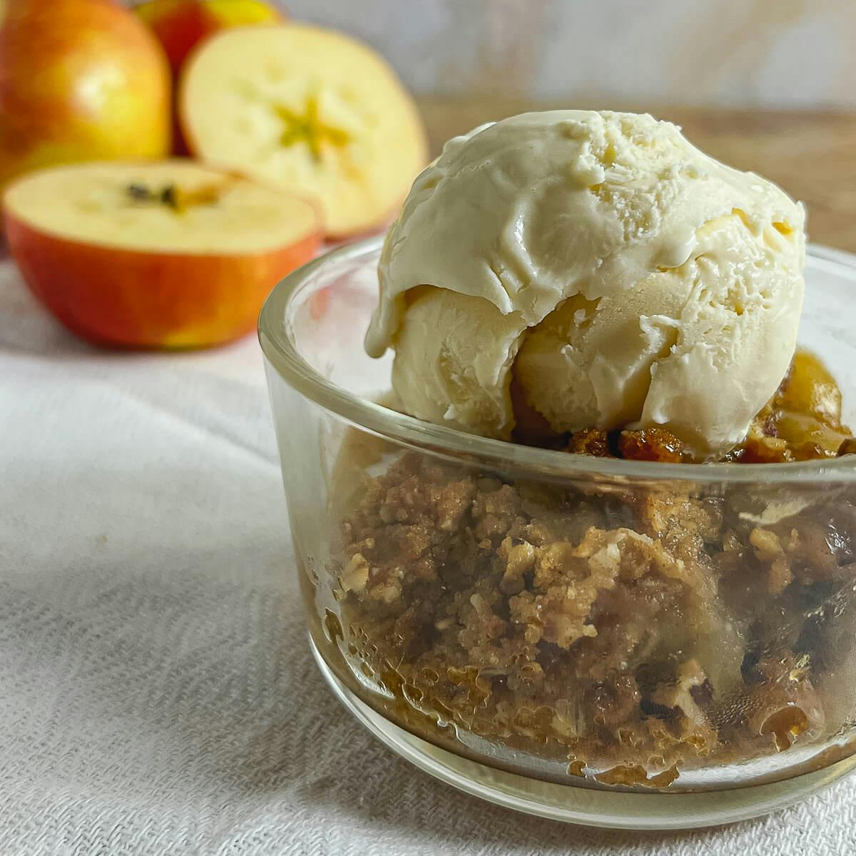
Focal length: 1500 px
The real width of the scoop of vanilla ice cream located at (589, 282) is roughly 5.9 cm.
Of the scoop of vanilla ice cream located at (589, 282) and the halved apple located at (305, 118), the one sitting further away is the halved apple.
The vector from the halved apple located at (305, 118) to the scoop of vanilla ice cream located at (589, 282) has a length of 21.1 cm.
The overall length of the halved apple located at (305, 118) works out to 6.8 cm.
